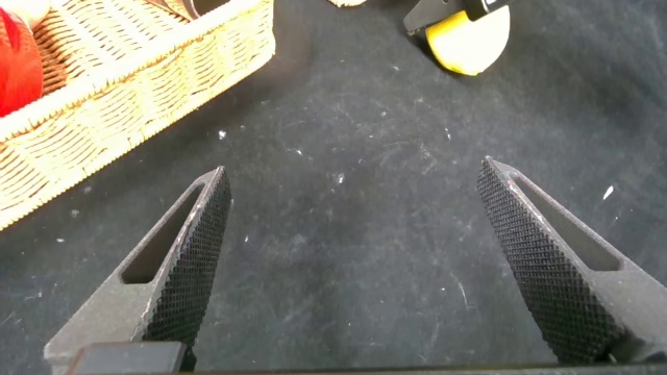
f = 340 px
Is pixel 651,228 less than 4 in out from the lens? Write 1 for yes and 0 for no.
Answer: 0
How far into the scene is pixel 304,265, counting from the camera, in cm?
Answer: 21.5 cm
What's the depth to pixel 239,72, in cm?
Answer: 25.4 cm
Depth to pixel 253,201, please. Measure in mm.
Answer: 225 mm
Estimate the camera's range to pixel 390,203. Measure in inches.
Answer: 9.5 in
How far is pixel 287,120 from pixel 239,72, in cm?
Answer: 5.2 cm
